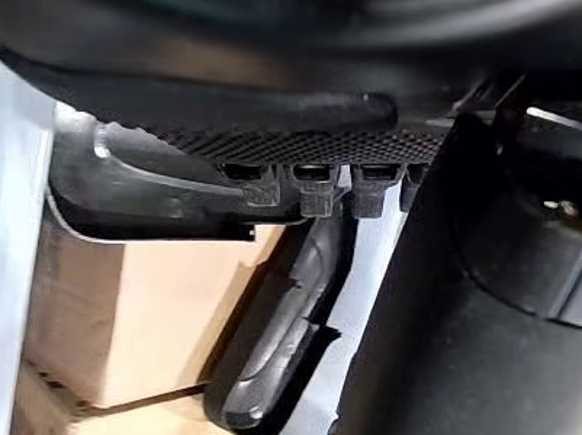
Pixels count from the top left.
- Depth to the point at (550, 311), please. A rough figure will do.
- ~0.06m
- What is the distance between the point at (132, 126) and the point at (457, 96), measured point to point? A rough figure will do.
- ~0.05m
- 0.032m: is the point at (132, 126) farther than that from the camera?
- yep
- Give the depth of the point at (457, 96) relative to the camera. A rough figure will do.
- ~0.06m
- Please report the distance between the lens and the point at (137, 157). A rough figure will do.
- ~0.35m
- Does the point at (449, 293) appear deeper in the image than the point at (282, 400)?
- nope
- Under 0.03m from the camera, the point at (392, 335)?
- nope
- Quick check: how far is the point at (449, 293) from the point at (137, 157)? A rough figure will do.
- ~0.32m
